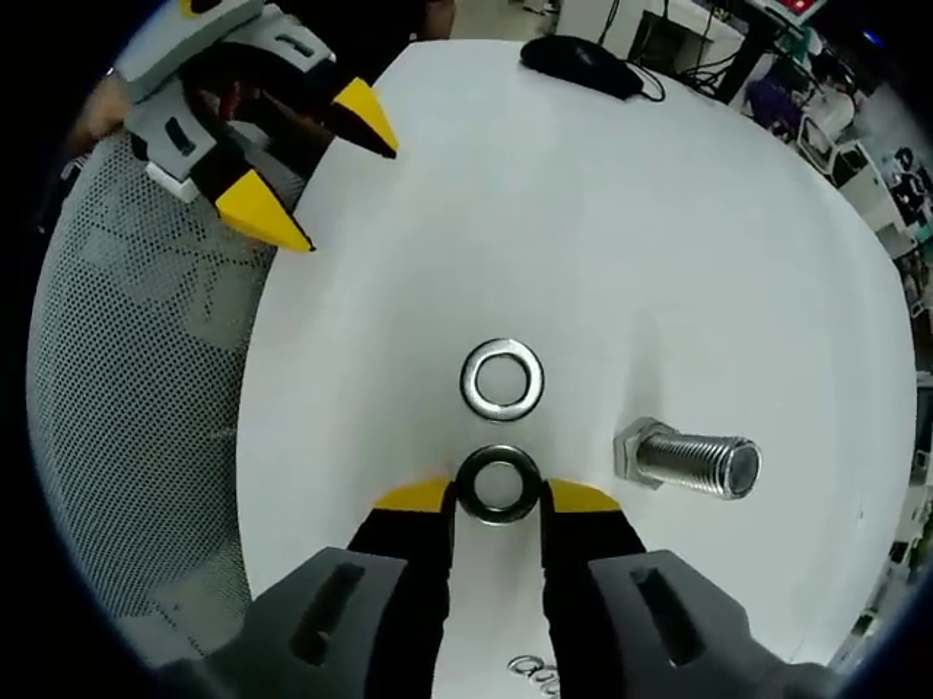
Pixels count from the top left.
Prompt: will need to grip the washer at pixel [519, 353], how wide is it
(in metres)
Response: Approximately 0.04 metres.

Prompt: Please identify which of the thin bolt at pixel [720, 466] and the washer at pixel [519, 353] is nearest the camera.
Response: the thin bolt

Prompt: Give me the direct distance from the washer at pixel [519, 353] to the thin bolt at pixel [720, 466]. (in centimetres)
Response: I'd say 9 centimetres.

